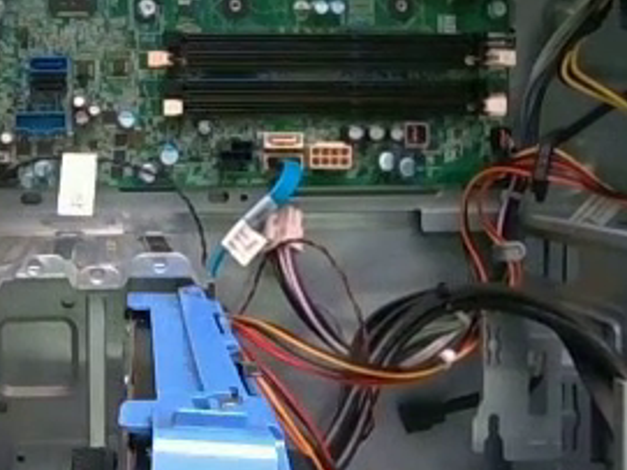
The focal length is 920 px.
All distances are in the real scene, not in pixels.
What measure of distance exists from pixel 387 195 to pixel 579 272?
91mm

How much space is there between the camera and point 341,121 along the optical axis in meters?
0.41

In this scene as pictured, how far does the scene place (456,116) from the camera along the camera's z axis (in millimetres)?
424

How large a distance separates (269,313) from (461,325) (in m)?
0.08

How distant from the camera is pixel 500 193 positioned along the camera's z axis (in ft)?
1.39

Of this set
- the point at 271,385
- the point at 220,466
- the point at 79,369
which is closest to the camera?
the point at 220,466

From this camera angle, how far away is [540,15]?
438 mm

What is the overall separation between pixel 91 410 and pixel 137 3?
18.1cm

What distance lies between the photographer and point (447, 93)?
0.42 m

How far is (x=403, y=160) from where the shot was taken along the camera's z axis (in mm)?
412

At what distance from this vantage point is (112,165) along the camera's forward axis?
1.283 feet

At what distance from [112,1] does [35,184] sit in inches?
3.40

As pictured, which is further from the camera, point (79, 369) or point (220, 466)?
point (79, 369)

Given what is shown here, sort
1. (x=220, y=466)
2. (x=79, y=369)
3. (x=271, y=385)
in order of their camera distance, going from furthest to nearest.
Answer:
(x=79, y=369) > (x=271, y=385) > (x=220, y=466)

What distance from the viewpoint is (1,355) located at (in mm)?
404

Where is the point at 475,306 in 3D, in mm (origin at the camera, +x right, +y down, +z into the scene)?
(63, 28, 387)

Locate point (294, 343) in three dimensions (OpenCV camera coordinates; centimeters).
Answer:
(-0.8, 4.1, 36.1)

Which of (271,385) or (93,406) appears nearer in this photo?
(271,385)

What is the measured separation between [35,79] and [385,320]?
17.7 cm

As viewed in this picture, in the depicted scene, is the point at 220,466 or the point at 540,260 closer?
the point at 220,466

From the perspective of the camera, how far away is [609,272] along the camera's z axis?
0.36 meters

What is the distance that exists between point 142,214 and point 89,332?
59 mm

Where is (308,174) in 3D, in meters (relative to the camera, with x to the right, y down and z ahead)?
(-0.003, -0.027, 0.413)
